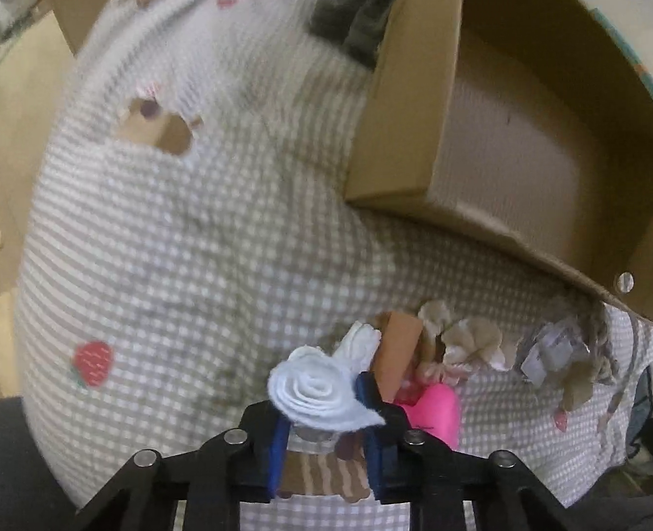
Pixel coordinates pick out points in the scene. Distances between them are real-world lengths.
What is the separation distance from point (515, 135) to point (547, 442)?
9.70 inches

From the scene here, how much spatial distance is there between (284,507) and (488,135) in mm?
264

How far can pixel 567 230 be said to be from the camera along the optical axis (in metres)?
0.208

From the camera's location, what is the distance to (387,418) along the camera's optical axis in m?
0.087

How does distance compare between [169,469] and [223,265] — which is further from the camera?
[223,265]

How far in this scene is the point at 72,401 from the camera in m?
0.100

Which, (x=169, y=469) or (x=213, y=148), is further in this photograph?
(x=213, y=148)

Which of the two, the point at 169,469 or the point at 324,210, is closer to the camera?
the point at 169,469

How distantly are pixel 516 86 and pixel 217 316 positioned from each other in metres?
0.280

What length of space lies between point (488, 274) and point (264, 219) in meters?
0.133

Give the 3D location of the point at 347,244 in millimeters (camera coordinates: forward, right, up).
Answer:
(148, 10, 10)

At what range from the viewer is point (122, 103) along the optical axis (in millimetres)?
148

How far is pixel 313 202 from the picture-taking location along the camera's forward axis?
0.502 ft

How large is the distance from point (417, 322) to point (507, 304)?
0.076 metres

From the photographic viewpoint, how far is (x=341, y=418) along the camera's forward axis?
87 mm

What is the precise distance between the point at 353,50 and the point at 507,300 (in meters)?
0.214

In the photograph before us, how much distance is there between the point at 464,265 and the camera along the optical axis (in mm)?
162

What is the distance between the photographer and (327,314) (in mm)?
139

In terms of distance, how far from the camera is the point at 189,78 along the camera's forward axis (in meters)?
0.159

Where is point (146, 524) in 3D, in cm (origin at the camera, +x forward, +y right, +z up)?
(3.8, -4.0, -5.5)

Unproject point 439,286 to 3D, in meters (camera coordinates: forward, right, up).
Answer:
(0.156, 0.062, -0.010)

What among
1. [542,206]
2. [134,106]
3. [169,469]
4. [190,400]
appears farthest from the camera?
[542,206]

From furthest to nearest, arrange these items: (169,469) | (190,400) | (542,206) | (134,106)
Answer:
(542,206)
(134,106)
(190,400)
(169,469)
